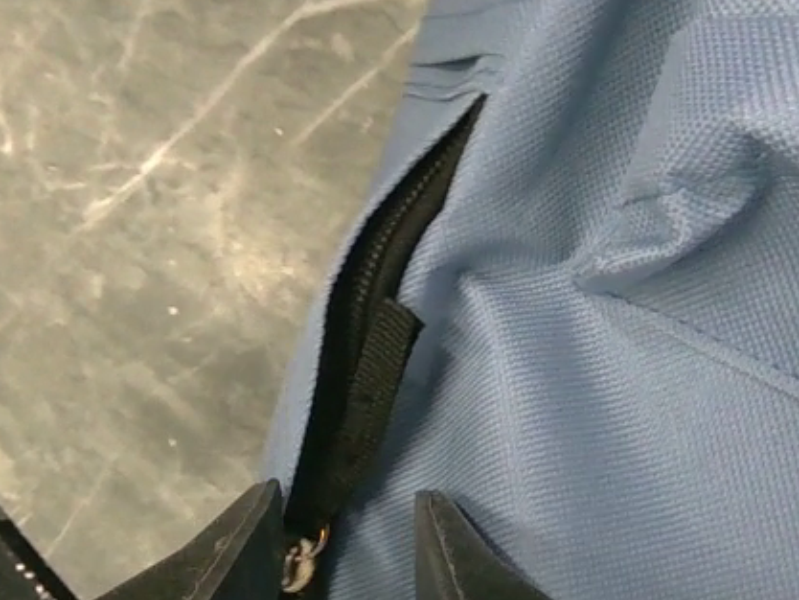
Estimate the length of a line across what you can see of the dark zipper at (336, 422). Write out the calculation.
True size ≈ 1.4 cm
Opposite edges: (308, 414), (382, 435)
Size in the image = sqrt((382 - 308)^2 + (435 - 414)^2) = 77 px
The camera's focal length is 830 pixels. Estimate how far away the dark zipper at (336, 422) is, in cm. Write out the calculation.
Distance from the camera = focal length * true size / size in the image = 830 * 1.4 / 77 = 15.1 cm
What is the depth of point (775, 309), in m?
0.13
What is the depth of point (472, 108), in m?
0.14
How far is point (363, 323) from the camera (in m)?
0.15
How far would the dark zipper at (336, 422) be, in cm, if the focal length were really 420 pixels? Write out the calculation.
Distance from the camera = focal length * true size / size in the image = 420 * 1.4 / 77 = 7.6 cm
